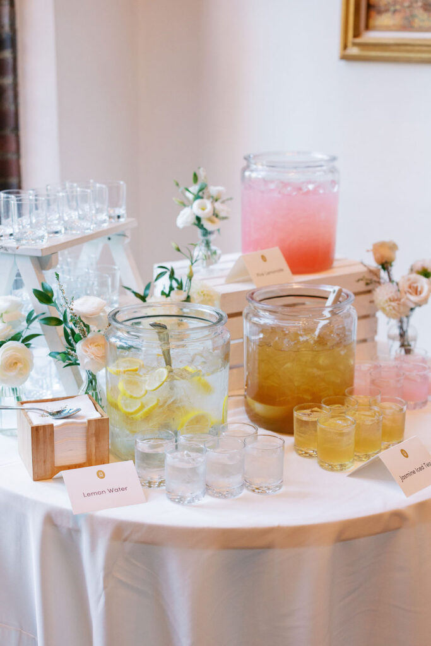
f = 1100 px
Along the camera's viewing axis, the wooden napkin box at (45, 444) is 171.8 cm out.
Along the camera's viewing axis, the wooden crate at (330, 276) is 226.9 cm out.
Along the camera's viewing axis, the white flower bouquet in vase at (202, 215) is 231.3 cm out.
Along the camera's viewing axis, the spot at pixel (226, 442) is 173.5 cm out.
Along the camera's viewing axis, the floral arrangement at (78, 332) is 189.5 cm out.
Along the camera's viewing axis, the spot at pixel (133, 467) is 171.8 cm out.
